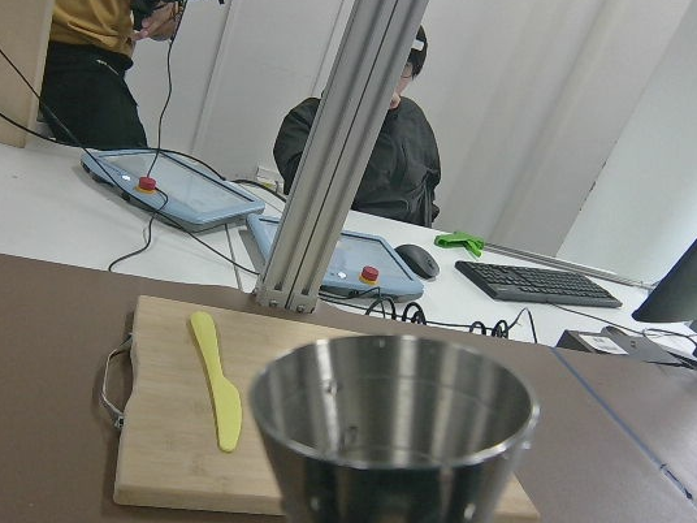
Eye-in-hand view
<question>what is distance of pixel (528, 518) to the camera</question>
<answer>About 0.492 metres from the camera.</answer>
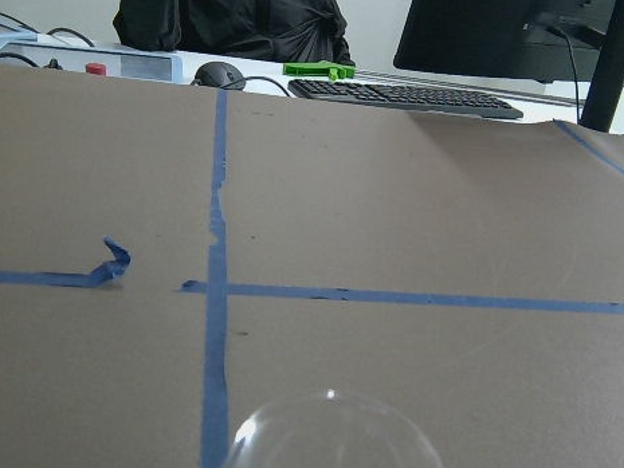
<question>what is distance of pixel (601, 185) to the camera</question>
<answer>About 0.569 metres from the camera.</answer>
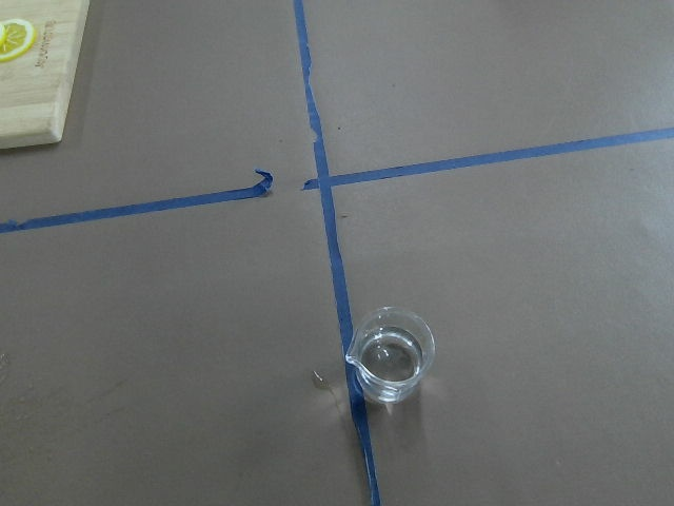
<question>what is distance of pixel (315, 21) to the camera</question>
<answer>About 0.518 metres from the camera.</answer>
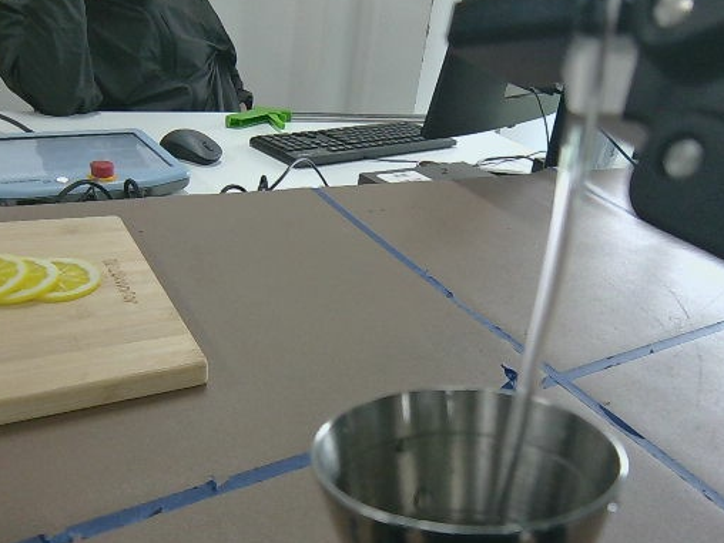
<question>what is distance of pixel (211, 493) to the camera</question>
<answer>About 0.343 metres from the camera.</answer>
